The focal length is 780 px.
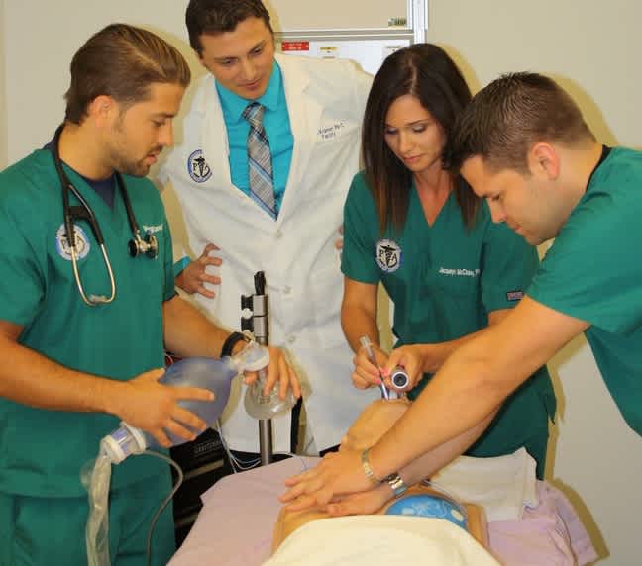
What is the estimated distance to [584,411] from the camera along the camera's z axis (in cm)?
310

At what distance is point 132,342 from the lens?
1.77m

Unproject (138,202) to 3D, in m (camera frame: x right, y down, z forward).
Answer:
(-0.44, -0.19, 1.87)

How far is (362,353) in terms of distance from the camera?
191 centimetres

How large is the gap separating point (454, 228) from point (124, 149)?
33.5 inches

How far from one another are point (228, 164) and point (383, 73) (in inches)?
24.2

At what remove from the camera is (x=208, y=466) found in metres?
2.67

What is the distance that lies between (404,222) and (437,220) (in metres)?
0.09

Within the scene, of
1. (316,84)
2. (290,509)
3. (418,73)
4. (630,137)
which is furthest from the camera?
(630,137)

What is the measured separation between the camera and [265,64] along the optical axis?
2.23 metres

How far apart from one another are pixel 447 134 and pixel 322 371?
85cm

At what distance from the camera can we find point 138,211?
6.10 feet

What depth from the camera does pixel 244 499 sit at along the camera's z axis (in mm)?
1806

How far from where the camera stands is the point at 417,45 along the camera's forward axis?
195 cm

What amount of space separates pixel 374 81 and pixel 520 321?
0.88 m

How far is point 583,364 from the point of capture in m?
3.08

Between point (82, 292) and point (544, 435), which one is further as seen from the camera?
point (544, 435)

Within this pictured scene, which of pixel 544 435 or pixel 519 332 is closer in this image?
pixel 519 332

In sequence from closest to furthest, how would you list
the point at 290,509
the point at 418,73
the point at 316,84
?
1. the point at 290,509
2. the point at 418,73
3. the point at 316,84

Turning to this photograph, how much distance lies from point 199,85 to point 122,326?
1058 millimetres

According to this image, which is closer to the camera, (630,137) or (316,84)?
(316,84)

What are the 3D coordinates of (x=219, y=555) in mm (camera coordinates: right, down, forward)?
(-208, 558, 1587)

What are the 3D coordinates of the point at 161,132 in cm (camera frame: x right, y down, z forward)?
(-36, -34, 176)
